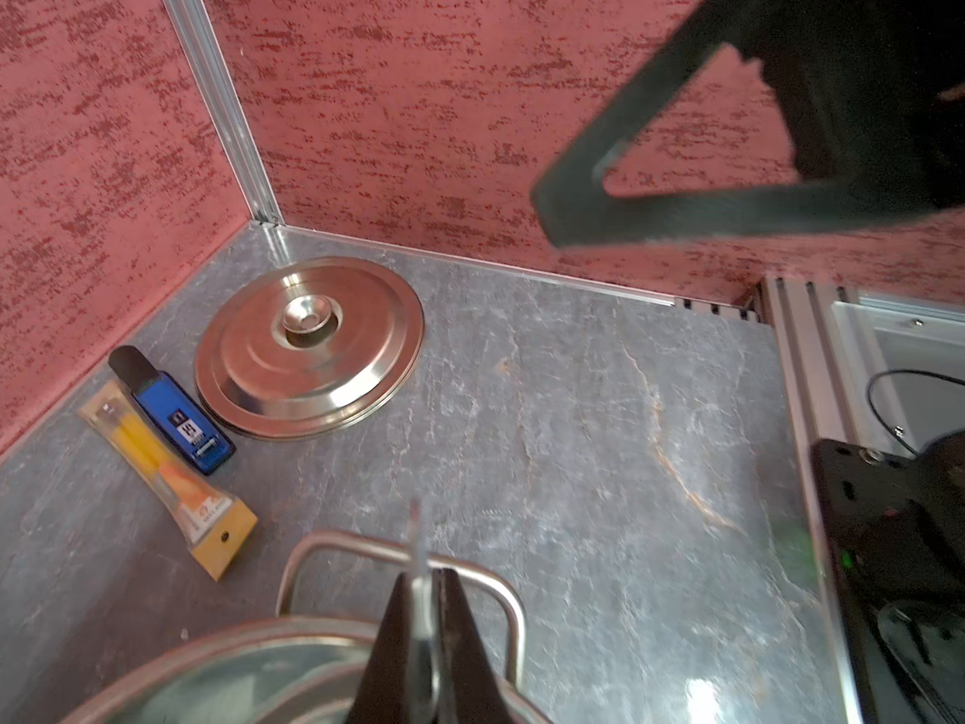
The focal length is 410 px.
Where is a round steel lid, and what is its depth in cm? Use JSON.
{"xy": [309, 348], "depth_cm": 44.6}
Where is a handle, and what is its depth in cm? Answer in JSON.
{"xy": [377, 549], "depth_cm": 16.3}
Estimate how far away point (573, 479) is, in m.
0.354
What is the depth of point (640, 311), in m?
0.467
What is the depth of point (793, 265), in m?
0.469
